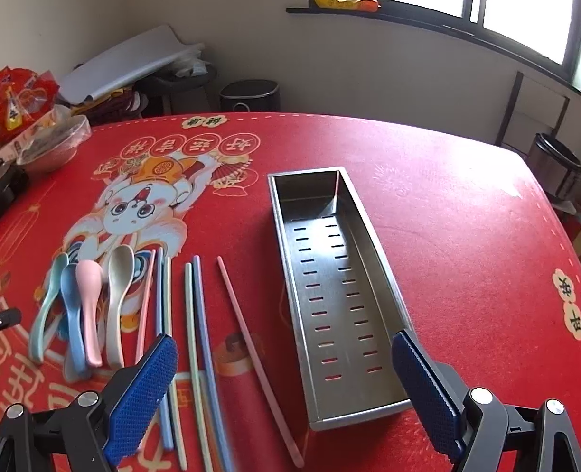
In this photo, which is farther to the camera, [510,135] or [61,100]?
[510,135]

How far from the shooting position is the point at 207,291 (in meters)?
0.287

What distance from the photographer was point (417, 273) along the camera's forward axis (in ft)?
0.981

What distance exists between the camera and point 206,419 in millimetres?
200

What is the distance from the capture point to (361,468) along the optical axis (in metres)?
0.170

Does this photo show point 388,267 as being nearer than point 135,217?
Yes

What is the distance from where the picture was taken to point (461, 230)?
34.2 cm

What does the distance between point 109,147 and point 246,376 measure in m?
0.563

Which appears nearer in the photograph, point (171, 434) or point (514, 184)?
point (171, 434)

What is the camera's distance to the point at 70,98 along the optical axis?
70.0 centimetres

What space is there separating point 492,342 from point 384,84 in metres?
1.161

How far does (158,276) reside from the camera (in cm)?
29.5

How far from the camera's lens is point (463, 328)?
251 mm

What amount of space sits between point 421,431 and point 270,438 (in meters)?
0.127

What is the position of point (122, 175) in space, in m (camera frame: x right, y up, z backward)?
(-0.291, 0.111, -0.445)

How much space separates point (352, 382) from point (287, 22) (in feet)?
4.064

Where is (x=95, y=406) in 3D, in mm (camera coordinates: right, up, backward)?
(-58, -50, -62)

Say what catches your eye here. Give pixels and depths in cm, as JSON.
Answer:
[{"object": "perforated steel tray", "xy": [381, 273], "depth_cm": 25.8}, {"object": "pink chopstick", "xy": [255, 360], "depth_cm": 23.4}]
